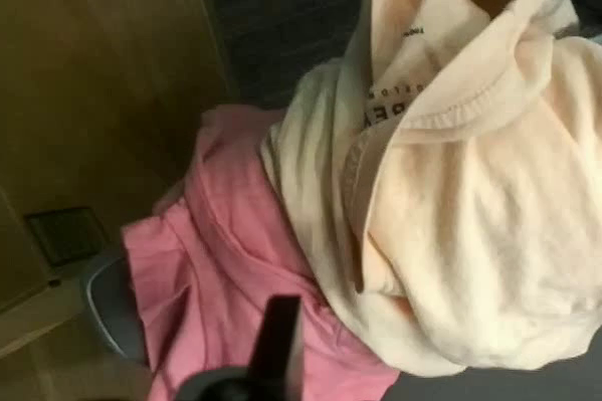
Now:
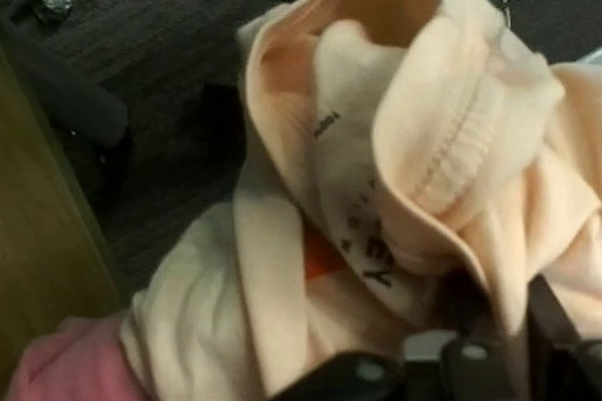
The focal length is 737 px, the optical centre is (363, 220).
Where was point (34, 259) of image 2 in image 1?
[159, 23]
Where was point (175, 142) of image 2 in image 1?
out of view
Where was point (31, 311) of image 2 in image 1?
[152, 65]
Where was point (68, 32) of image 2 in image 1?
out of view
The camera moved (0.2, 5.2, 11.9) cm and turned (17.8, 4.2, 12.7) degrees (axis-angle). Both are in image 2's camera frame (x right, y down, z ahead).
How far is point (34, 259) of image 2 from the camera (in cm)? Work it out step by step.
Match in image 1: (159, 23)
Lens distortion: small
With the camera's turn undone = (159, 23) rotated by (-17.8, -4.2, -12.7) degrees = (92, 308)
Shift in x = 92 - 34 = 58 px
Pixels from centre = 92 - 363 = -271 px
Depth = (focal length × move right - pixels from centre × move ahead) / shift = (737 × 0.2 - (-271) × 11.9) / 58 = (147.4 - (-3224.9)) / 58 = 3372.3 / 58 = 58.1 cm
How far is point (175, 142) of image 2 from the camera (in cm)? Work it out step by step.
Match in image 1: out of view, so can't triangulate
Estimated depth ≈ 136.0 cm
